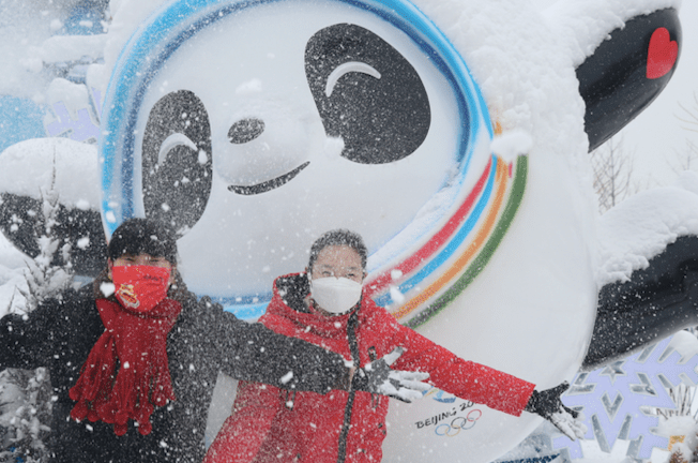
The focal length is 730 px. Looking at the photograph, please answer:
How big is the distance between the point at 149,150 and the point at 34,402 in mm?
1019

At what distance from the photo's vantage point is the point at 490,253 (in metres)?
2.11

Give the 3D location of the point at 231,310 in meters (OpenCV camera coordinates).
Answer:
(-0.37, 0.25, 2.27)

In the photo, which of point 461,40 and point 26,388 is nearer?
point 461,40

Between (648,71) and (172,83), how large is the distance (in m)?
1.56

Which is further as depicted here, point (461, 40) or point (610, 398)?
point (610, 398)

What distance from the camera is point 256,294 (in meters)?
2.27

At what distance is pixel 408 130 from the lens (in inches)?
86.5

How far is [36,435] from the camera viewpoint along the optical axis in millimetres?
2522

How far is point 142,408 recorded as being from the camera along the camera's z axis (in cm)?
186

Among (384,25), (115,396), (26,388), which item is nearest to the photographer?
(115,396)

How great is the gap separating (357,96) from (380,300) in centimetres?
62

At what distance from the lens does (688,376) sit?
463 cm

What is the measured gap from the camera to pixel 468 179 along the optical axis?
83.1 inches

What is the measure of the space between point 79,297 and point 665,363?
3.90 m

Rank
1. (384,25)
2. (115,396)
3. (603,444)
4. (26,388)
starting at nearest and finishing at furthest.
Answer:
(115,396) < (384,25) < (26,388) < (603,444)

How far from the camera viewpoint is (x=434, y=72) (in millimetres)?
2187

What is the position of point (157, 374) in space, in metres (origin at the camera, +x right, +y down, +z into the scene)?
(-0.51, 0.38, 1.89)

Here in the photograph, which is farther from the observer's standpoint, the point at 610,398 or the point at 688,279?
the point at 610,398

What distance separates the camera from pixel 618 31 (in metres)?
2.46

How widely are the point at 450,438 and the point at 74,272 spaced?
158 centimetres

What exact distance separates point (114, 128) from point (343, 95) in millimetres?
798

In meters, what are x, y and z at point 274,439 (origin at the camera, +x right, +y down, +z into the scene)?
(-0.21, 0.60, 2.05)
